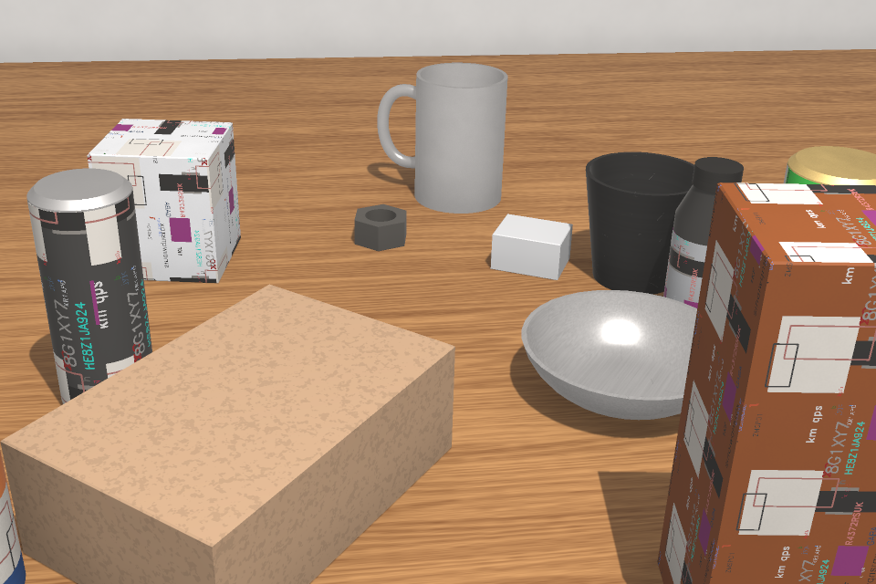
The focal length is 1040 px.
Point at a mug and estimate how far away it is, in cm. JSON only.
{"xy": [453, 135], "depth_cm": 83.0}
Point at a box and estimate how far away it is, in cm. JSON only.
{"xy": [234, 449], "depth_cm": 45.9}
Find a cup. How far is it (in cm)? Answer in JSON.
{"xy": [634, 217], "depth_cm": 70.3}
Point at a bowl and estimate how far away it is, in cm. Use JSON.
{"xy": [613, 351], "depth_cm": 66.0}
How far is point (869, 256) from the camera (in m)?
0.348
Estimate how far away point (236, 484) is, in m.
0.437
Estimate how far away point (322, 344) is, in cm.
54.1
